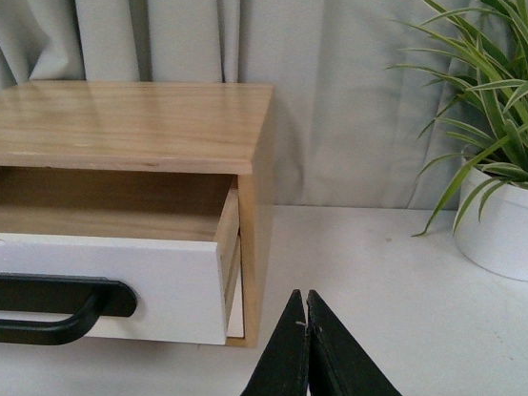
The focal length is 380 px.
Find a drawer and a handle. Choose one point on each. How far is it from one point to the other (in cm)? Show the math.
Drawer: pixel (158, 232), depth: about 34.9 cm
Handle: pixel (86, 298), depth: about 22.7 cm
Gap in the image plane: about 3.5 cm
Depth gap = 34.9 - 22.7 = 12.2 cm
Total distance = sqrt(gap in the image plane^2 + depth gap^2) = sqrt(3.5^2 + 12.2^2) = 12.7 cm
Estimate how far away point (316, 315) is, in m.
0.085
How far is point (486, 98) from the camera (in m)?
0.432
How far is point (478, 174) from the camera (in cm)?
45.7
